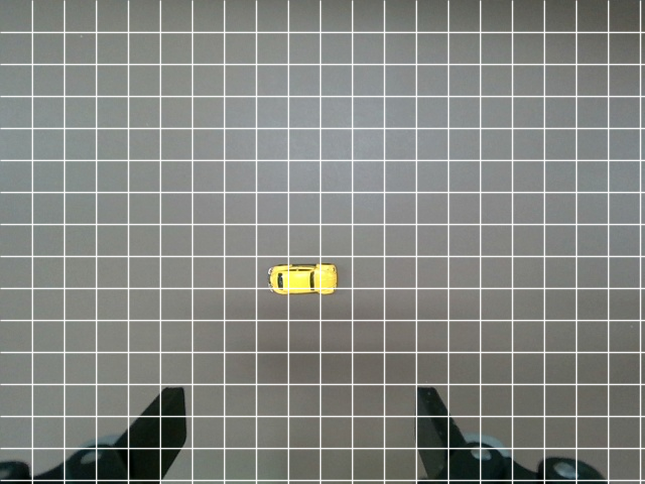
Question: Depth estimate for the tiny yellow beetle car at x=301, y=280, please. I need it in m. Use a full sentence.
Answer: By my estimate, the tiny yellow beetle car at x=301, y=280 is 0.602 m from the camera.

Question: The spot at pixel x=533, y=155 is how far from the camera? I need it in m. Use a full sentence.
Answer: The distance between the lens and the spot at pixel x=533, y=155 is 0.599 m.

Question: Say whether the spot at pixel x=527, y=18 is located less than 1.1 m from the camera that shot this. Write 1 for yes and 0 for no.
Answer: 1

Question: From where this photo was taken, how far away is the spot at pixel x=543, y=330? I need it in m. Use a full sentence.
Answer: The spot at pixel x=543, y=330 has a depth from the camera of 0.629 m.

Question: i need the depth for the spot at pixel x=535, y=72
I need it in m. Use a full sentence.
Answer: In this image, the depth of the spot at pixel x=535, y=72 is roughly 0.584 m.

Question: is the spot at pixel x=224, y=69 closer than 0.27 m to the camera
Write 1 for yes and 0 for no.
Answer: 0

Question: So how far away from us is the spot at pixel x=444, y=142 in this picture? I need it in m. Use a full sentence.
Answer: The camera sees the spot at pixel x=444, y=142 at a depth of 0.602 m.

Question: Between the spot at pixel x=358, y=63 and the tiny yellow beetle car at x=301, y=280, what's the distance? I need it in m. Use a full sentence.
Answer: The spot at pixel x=358, y=63 and the tiny yellow beetle car at x=301, y=280 are 0.344 m apart.

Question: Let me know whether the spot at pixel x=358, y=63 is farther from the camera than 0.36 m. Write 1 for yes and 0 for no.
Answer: 1

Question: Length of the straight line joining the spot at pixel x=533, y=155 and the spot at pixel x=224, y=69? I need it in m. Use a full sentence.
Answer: distance from the spot at pixel x=533, y=155 to the spot at pixel x=224, y=69 is roughly 0.497 m

